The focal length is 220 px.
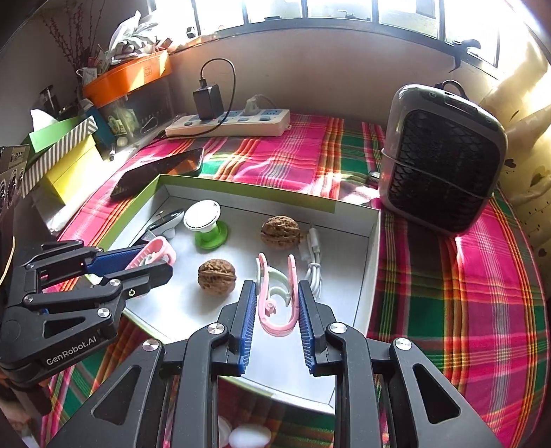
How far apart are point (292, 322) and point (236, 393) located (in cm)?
7.1

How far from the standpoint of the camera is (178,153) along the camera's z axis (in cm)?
32.1

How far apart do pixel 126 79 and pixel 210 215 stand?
457 millimetres

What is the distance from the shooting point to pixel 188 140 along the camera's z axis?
0.386m

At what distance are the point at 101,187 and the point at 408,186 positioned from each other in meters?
0.484

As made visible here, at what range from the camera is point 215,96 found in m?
0.354

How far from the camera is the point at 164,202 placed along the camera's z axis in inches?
9.72

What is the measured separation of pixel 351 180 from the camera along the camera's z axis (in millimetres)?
246

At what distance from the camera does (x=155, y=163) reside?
0.311 meters

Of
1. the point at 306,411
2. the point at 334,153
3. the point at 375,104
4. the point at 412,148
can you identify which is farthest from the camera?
the point at 375,104

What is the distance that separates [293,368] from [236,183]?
16.2 cm

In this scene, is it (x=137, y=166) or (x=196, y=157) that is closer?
(x=196, y=157)

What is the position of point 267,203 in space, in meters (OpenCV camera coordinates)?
(-0.007, -0.019, 0.201)

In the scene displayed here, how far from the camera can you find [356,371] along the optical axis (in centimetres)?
5.3

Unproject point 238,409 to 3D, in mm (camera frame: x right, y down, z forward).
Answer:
(-25, 123, 103)

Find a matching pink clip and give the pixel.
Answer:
[277,299]

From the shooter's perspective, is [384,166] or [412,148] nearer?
[412,148]

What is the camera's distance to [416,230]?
188 millimetres
